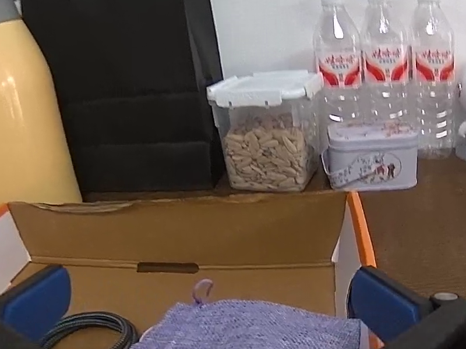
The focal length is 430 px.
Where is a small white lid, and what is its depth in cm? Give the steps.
Pixel: (262, 89)
Opposite edges: (207, 94), (322, 85)
Span in the image = √((322 - 207)² + (94 - 85)²) = 115 px
Physical span ≈ 13.4 cm
Depth = focal length · physical span / span in the image = 430 · 13.4 / 115 = 50.1 cm
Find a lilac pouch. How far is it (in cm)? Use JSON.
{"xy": [226, 343], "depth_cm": 23.1}
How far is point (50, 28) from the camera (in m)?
0.544
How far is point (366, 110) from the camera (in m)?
0.526
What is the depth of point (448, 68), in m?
0.479
